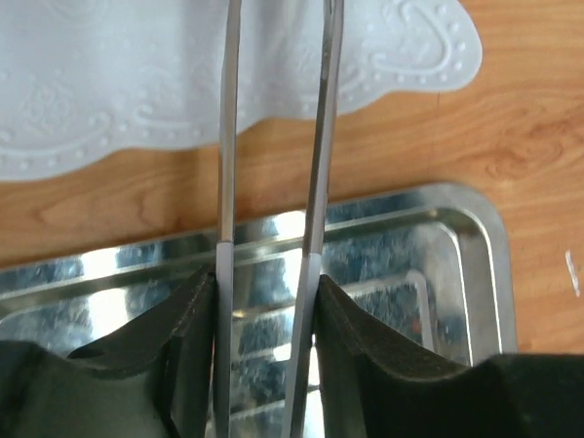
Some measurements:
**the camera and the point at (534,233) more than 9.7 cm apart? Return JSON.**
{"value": true}

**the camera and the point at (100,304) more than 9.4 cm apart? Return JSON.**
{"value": true}

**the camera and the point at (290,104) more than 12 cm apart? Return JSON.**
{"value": true}

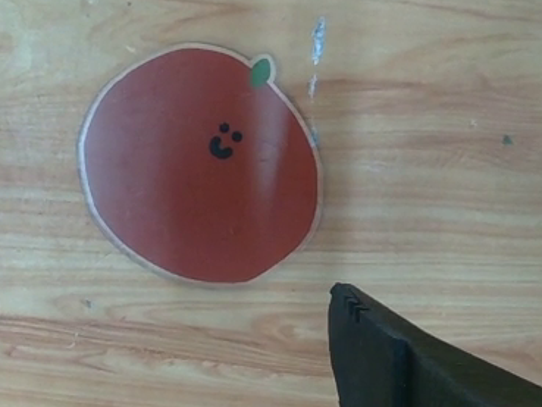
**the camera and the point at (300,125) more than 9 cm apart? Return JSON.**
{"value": true}

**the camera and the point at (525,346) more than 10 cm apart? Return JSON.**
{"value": true}

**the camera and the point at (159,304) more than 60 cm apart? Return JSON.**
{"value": false}

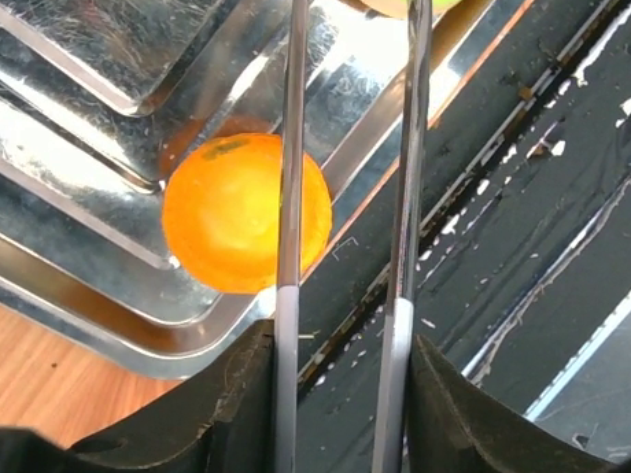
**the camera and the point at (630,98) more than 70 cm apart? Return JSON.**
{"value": false}

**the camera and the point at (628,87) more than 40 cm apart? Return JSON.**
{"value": false}

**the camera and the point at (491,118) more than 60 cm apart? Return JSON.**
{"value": false}

